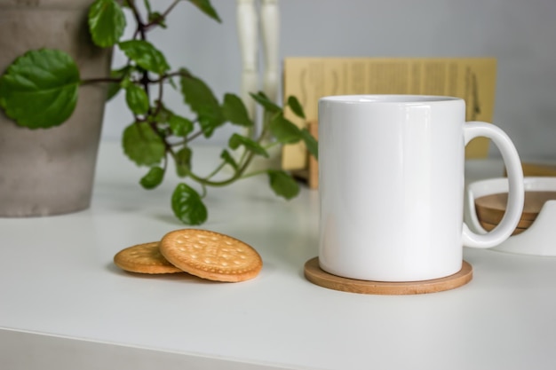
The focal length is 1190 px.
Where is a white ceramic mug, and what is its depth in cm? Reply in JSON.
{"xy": [401, 185], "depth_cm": 62.1}
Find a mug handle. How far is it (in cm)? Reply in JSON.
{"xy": [512, 186], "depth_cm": 64.4}
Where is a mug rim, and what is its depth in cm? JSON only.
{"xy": [388, 99], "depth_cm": 67.3}
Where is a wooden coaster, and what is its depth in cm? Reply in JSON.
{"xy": [385, 286], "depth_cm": 62.3}
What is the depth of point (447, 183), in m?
0.630
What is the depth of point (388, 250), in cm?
62.5
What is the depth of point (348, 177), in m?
0.630
